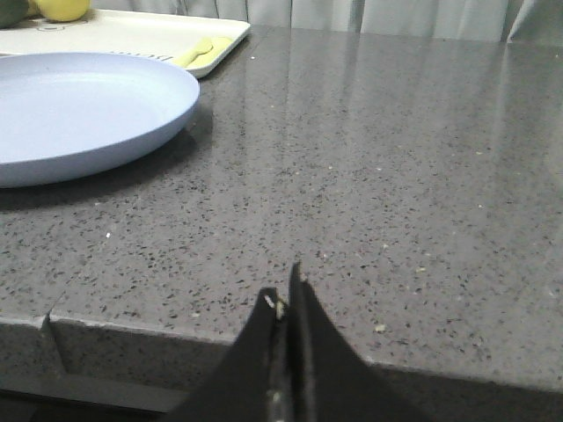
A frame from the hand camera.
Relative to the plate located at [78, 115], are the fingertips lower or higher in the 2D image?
In the 2D image, the fingertips appear lower than the plate located at [78, 115].
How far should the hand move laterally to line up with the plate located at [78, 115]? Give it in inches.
Roughly 6.8 inches to the left.
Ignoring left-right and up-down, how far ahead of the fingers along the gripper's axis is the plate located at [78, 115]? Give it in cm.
Close to 26.8 centimetres.
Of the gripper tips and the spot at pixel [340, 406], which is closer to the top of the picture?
The gripper tips are nearer the top of the picture than the spot at pixel [340, 406].
